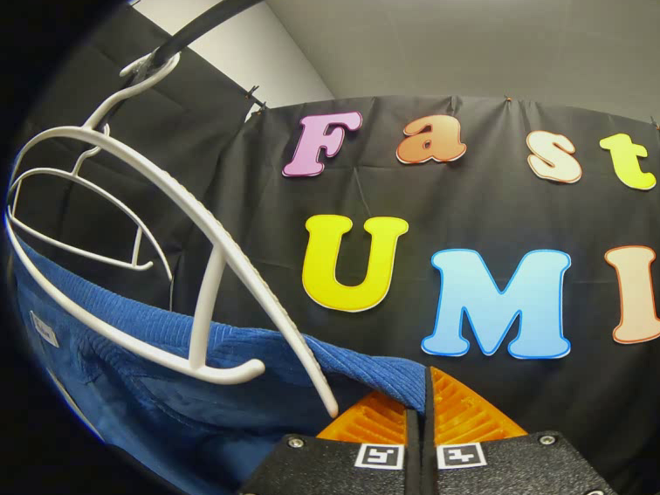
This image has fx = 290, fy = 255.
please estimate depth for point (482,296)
613 millimetres.
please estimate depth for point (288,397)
146 millimetres.
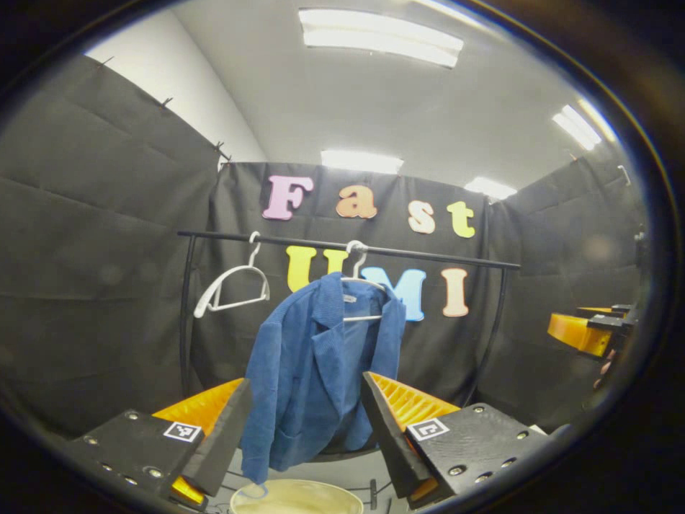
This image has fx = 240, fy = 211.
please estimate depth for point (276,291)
1188 millimetres.
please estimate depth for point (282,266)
1239 millimetres.
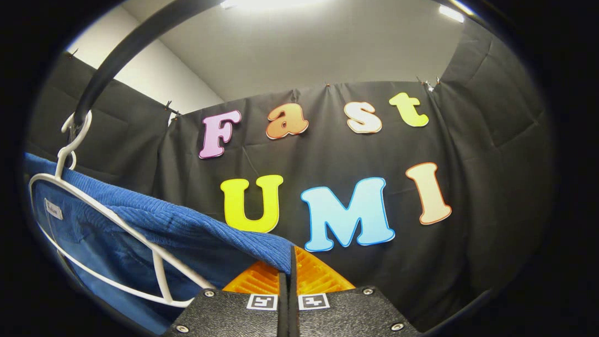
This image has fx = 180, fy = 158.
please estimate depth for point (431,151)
689 millimetres.
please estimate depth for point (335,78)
2392 millimetres.
